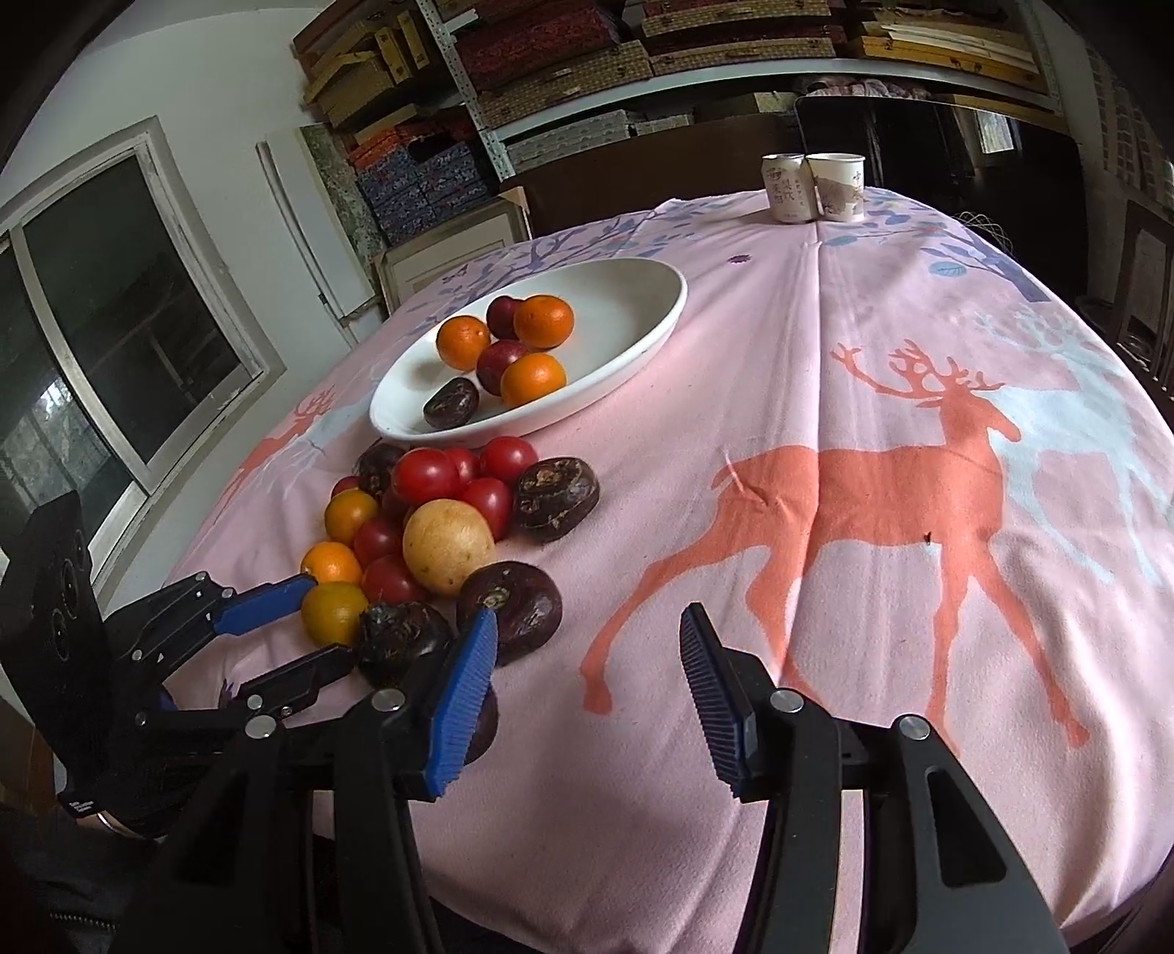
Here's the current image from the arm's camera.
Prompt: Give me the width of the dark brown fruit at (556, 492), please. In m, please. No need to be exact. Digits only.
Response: 0.04

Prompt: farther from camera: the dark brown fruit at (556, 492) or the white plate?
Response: white plate

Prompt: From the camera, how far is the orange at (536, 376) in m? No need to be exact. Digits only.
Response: 0.25

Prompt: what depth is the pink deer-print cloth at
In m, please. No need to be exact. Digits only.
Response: 0.15

